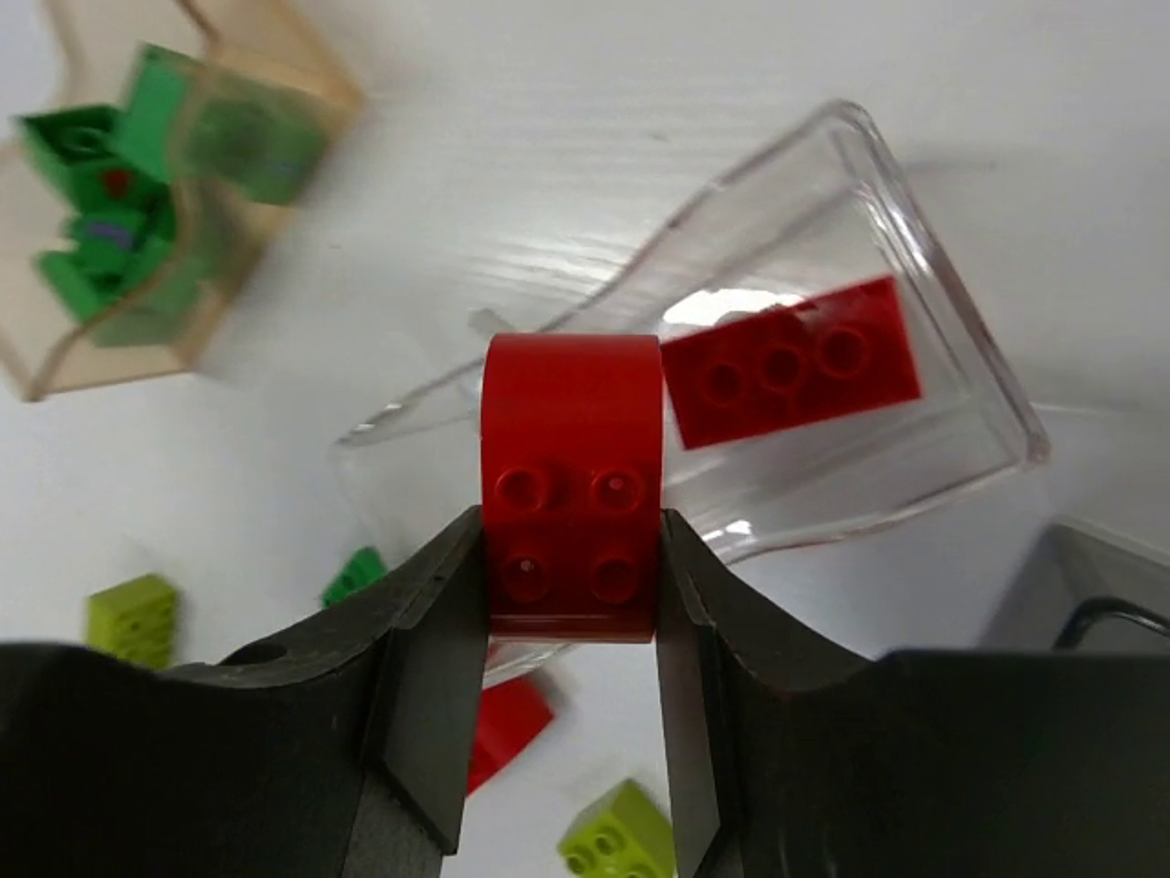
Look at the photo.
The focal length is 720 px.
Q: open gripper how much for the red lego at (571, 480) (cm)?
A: approximately 3.1 cm
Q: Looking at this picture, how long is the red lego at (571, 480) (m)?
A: approximately 0.056 m
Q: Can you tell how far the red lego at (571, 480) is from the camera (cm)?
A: approximately 12.6 cm
